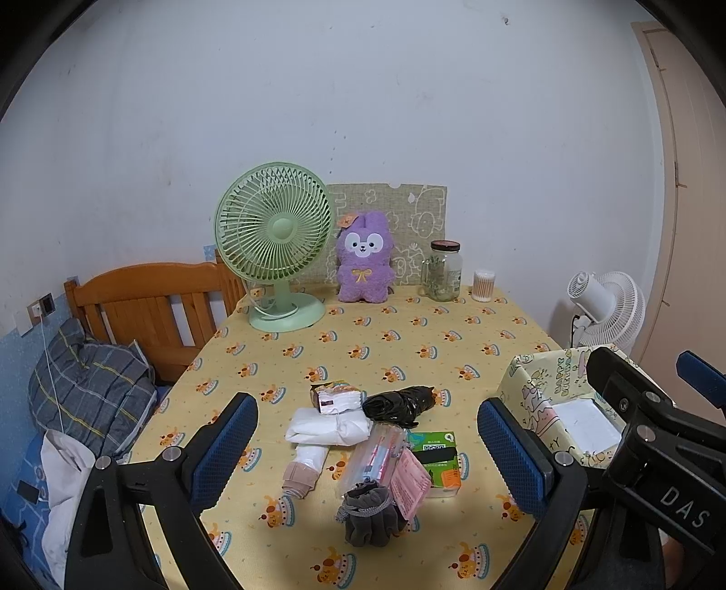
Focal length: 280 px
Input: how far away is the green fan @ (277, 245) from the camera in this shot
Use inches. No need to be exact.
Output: ~17 in
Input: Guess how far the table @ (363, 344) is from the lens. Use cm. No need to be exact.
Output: ~50 cm
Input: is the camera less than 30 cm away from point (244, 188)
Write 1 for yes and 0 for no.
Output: 0
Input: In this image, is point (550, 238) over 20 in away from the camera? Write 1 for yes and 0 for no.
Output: 1
